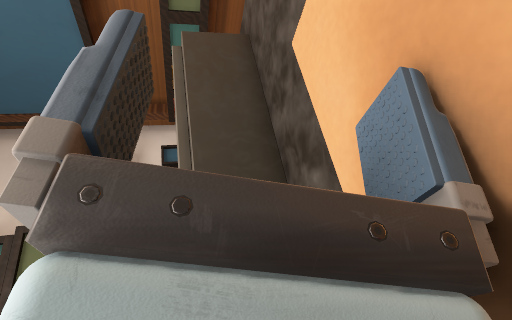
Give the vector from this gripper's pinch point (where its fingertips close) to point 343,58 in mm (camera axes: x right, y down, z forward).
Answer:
(44, -24, 46)

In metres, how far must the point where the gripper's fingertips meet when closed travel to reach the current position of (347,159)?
0.074

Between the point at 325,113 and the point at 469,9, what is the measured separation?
0.337 feet

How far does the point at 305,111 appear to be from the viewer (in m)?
0.396

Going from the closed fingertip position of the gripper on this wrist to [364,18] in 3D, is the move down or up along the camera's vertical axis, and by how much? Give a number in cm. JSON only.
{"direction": "up", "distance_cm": 3.7}

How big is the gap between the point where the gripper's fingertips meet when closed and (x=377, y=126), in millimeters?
49

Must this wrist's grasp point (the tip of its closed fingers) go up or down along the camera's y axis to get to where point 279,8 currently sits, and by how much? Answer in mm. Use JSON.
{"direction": "up", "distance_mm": 196}

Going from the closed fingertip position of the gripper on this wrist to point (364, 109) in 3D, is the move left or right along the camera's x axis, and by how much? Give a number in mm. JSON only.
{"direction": "right", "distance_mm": 50}

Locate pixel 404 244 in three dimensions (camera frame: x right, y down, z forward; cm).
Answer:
(3.3, 1.9, 6.9)

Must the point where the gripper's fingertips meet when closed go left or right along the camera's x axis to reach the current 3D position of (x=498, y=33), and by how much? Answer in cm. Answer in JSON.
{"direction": "right", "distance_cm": 6.6}

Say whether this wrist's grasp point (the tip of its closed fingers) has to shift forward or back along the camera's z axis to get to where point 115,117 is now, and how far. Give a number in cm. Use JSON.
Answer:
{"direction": "back", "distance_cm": 3.7}

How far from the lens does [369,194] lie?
0.125 metres

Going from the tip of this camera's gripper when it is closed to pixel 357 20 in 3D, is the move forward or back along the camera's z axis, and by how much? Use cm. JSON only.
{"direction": "forward", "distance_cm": 3.1}

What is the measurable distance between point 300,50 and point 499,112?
0.519ft

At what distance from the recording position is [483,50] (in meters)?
0.095

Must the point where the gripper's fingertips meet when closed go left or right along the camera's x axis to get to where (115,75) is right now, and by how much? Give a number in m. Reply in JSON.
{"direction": "left", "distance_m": 0.045}

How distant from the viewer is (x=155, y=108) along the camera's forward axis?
8.263ft

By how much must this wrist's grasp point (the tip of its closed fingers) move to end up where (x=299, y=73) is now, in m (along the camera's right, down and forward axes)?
(0.052, -0.081, 0.281)

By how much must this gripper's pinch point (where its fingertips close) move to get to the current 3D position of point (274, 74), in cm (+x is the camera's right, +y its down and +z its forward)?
(2.5, -10.7, 38.0)

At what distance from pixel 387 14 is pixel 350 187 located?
0.088 metres
